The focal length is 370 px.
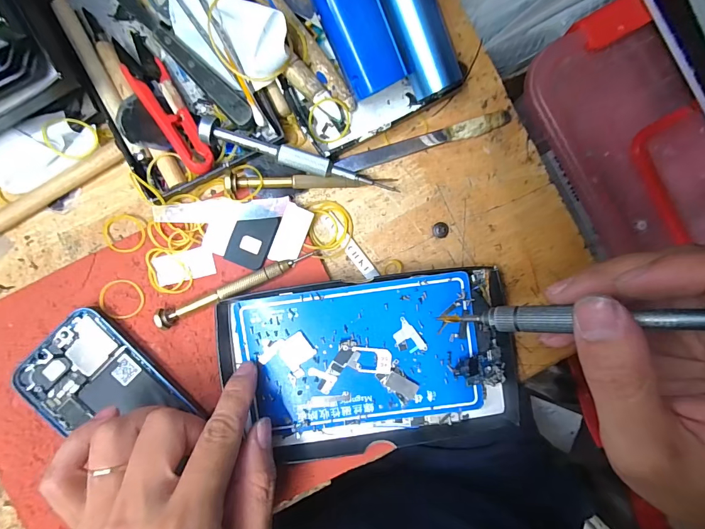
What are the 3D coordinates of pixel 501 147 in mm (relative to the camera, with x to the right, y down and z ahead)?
(102, -80, 255)

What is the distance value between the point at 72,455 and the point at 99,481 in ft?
0.07

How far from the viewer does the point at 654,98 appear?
0.954 ft

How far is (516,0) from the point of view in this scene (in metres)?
0.34

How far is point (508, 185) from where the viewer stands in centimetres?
25.5

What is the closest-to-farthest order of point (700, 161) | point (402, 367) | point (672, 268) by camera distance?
point (672, 268) → point (402, 367) → point (700, 161)

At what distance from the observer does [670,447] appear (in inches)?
5.41

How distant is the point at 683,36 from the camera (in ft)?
0.86

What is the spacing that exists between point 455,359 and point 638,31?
0.938 ft

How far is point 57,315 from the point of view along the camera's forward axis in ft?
0.81

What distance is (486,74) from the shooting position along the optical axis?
0.830ft

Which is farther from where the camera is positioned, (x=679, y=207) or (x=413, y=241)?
(x=679, y=207)

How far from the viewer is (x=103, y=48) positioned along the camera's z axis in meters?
0.23

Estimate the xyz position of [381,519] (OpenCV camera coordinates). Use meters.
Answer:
(0.023, 0.204, 0.298)

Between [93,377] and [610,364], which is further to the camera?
[93,377]

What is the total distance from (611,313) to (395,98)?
183 millimetres

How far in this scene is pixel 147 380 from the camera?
0.24 meters

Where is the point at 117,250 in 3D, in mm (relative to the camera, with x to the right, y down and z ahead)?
(-156, -9, 247)

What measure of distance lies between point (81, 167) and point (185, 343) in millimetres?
131

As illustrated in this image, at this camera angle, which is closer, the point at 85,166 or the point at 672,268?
the point at 672,268

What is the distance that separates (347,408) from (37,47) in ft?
0.88

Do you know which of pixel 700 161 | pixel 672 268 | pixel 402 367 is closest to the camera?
pixel 672 268

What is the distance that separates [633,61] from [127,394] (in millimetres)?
440
